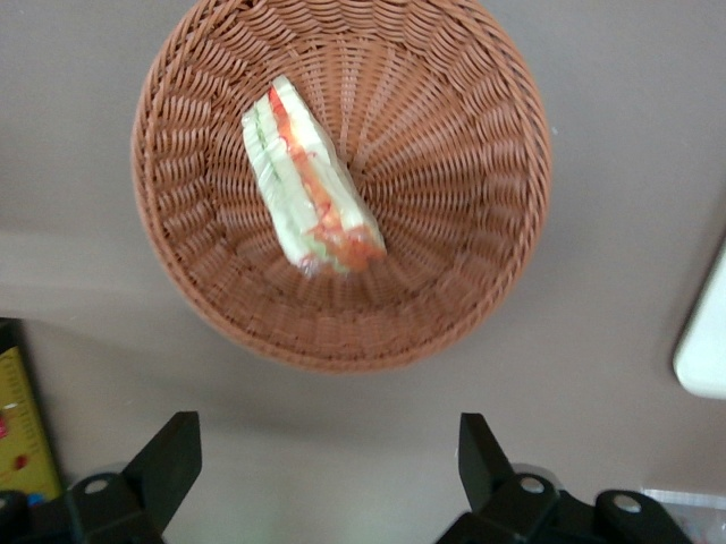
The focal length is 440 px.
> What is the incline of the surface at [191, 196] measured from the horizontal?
about 62°
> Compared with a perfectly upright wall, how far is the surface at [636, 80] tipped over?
about 90°
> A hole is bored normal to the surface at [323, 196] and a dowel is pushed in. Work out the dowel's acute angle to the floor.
about 36°
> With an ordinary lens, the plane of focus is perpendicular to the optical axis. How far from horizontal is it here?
about 22°
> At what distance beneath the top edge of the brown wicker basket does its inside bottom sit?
about 4.5 cm
